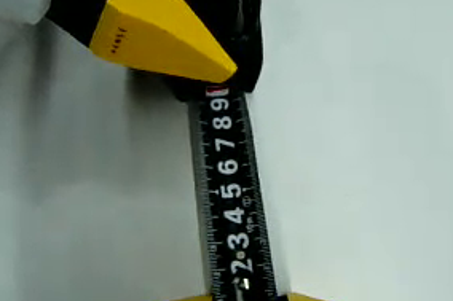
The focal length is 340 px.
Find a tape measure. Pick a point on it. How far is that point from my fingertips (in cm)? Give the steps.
Where the fingertips would meet: at (258, 282), depth ~ 12.5 cm
Tape measure: at (236, 244), depth ~ 11.5 cm
Ahead = object depth - fingertip depth = 11.5 - 12.5 = -1.0 cm
Right of the fingertips ~ -0.8 cm
Down from the fingertips ~ -2.1 cm
Straight-line distance = sqrt(ahead**2 + right**2 + down**2) = sqrt((-1.0)**2 + (-0.8)**2 + (-2.1)**2) = 2.5 cm
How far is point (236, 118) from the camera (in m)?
0.14
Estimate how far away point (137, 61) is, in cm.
11.3
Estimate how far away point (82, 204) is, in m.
0.15
